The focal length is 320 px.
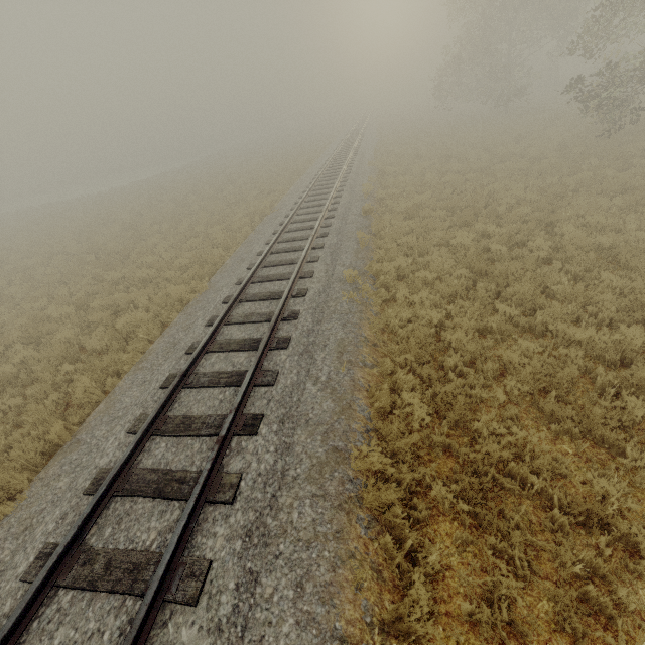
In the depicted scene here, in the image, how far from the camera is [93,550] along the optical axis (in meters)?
4.18

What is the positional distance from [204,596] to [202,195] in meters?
27.5

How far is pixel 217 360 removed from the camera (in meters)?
7.12

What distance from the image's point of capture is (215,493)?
14.8 ft

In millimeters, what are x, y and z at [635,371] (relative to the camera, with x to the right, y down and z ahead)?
(5109, 798, 5266)

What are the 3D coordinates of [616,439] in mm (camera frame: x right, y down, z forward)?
(4188, 1674, 4598)

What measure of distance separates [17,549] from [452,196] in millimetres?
17184

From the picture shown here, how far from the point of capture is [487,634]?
10.4 ft

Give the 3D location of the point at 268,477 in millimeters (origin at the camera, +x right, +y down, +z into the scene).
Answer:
(-786, 2254, 4699)

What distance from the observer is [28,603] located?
145 inches

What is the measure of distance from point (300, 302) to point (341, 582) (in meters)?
5.99

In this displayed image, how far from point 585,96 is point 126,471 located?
24.1 metres

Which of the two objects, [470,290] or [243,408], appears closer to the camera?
[243,408]

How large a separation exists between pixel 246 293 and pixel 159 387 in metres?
3.68

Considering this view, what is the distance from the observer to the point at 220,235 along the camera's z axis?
15.1 meters

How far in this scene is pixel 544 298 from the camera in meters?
7.24

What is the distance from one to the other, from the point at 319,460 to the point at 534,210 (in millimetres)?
11852

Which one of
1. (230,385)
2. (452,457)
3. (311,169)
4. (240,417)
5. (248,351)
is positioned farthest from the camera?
(311,169)

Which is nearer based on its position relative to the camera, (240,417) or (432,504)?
(432,504)

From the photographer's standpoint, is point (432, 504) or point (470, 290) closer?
point (432, 504)

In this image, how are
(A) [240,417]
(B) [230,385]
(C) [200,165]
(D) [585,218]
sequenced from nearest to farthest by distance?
(A) [240,417]
(B) [230,385]
(D) [585,218]
(C) [200,165]

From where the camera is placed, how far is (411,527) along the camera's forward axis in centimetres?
440

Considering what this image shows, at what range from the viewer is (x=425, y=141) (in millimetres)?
27859
